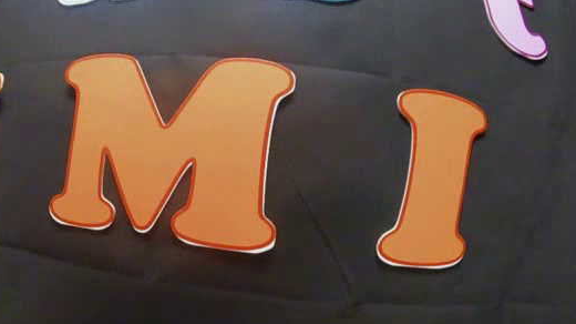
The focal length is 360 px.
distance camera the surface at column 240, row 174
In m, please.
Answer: It's 0.486m away.
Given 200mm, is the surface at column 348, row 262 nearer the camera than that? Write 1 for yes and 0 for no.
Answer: 0
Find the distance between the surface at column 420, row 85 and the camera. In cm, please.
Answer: Roughly 51.5cm.
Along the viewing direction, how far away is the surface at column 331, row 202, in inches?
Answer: Maybe 19.6in.
